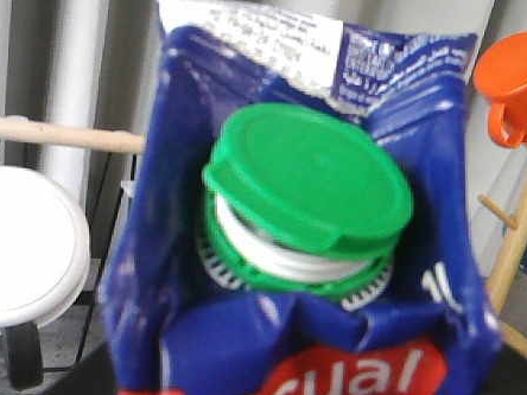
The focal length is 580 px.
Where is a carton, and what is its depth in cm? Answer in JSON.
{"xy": [302, 331], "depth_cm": 7.1}
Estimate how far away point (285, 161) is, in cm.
7.7
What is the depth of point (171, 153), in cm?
7.6
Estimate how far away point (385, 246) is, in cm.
7.5
